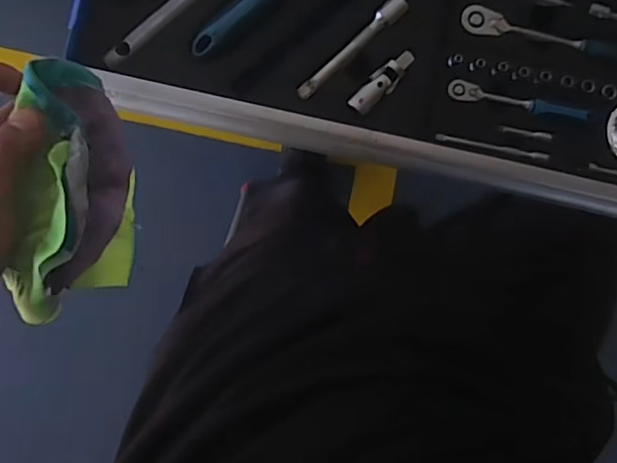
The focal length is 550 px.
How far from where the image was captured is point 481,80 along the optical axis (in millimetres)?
466

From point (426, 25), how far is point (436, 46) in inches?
0.81

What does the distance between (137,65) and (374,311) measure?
0.272m

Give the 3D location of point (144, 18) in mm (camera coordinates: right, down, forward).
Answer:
(-133, -173, 440)

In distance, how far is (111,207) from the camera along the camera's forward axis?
1.105 feet

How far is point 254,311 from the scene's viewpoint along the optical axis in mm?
446

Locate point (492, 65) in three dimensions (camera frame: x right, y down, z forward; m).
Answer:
(0.159, -0.143, 0.467)

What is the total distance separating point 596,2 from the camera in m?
0.485

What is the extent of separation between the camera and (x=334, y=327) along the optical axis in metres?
0.428

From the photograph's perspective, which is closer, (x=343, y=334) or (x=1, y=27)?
(x=343, y=334)

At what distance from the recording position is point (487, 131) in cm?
45.9

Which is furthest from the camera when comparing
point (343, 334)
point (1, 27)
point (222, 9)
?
point (1, 27)

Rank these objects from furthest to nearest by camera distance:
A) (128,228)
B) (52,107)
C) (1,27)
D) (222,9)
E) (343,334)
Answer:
(1,27), (222,9), (343,334), (128,228), (52,107)

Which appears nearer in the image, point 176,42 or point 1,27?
point 176,42

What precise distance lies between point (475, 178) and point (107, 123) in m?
0.272

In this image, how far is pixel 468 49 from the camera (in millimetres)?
470

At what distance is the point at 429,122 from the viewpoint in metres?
0.460

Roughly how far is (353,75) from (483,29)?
124 mm

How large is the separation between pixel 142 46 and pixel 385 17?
0.672 ft

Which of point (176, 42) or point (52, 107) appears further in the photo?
point (176, 42)

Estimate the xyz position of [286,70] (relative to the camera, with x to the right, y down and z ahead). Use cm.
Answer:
(-2.0, -14.2, 47.9)

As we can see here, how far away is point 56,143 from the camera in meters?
0.306

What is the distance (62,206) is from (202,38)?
21.9 cm
